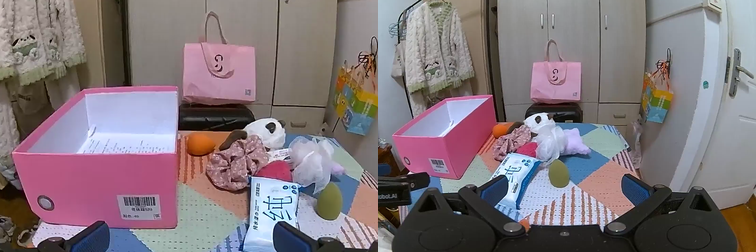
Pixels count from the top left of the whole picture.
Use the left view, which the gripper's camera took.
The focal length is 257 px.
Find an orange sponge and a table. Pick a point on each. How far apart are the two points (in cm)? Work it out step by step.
Orange sponge: at (200, 145), depth ≈ 47.1 cm
Table: at (206, 220), depth ≈ 33.6 cm
Difference in the image plane ≈ 11.0 cm
Depth difference = 47.1 - 33.6 = 13.5 cm
Straight-line distance = sqrt(difference in the image plane^2 + depth difference^2) = sqrt(11.0^2 + 13.5^2) = 17.4 cm
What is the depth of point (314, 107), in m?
1.27
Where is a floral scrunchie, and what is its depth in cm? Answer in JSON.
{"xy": [236, 165], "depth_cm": 38.4}
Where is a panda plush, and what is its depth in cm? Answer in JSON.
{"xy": [266, 132], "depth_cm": 43.5}
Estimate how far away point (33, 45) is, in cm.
78.7
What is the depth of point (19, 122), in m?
1.27
